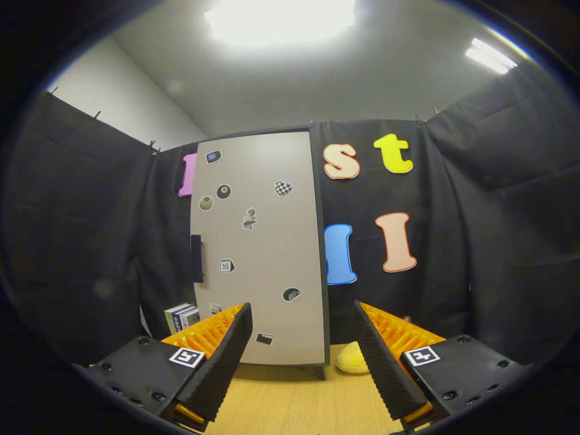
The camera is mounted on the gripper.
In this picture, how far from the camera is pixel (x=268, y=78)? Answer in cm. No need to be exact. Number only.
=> 170
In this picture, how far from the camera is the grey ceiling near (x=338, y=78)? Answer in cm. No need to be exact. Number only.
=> 162
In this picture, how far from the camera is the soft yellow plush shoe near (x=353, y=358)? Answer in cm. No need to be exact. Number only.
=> 50
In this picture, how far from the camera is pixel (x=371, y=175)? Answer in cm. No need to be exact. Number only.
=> 93
